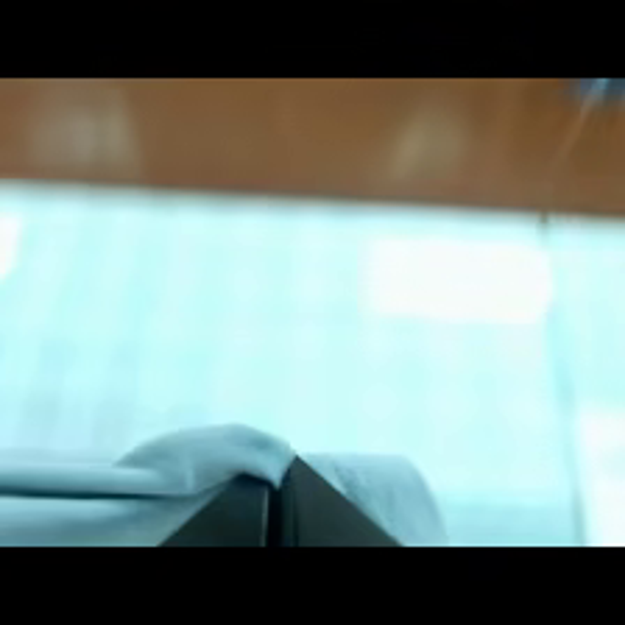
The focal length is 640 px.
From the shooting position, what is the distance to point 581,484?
2.144ft

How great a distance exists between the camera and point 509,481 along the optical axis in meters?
0.654

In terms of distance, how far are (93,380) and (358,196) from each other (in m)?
0.413

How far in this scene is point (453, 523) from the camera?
632 millimetres

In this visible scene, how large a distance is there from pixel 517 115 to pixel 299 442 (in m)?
0.440

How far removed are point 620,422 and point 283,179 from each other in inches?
19.09

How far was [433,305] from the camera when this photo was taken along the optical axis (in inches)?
30.02

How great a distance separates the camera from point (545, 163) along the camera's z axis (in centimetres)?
77.2

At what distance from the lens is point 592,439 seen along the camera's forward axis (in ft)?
2.223

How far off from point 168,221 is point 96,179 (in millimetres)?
115

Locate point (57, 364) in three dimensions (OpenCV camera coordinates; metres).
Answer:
(-0.240, 0.018, 0.720)

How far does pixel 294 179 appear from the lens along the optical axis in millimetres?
823

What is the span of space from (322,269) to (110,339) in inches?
10.58

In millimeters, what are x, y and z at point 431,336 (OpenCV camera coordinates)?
(185, -14, 741)

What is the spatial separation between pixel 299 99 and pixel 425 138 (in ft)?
0.513

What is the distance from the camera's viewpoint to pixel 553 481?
0.655 metres

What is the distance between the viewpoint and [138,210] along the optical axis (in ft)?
2.751

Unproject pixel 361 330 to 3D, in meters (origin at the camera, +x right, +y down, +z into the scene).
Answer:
(0.105, -0.021, 0.745)
